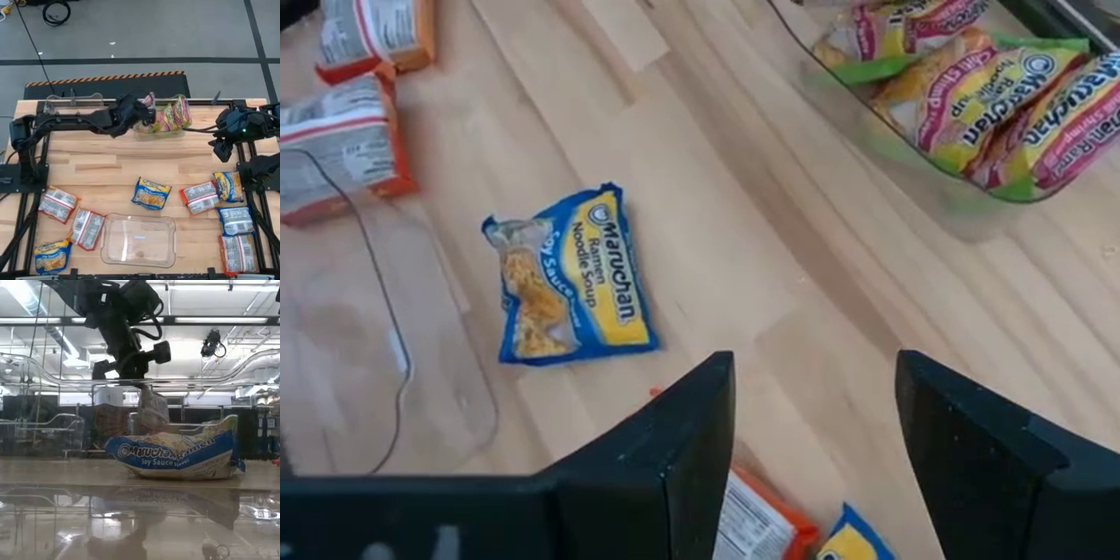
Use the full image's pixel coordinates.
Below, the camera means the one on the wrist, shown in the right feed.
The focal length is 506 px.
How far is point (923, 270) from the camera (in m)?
0.39
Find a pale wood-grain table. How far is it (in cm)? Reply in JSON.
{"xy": [793, 266], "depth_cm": 40.3}
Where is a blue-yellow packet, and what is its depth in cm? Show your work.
Position in the image: (566, 291)
Endpoints: (544, 208), (582, 359)
Span in the image = √((582 - 544)² + (359 - 208)²) = 156 px
True span ≈ 12.6 cm
Distance from the camera = focal length · true span / span in the image = 506 · 12.6 / 156 = 40.9 cm
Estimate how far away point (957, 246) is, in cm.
38.9
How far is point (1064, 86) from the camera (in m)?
0.31
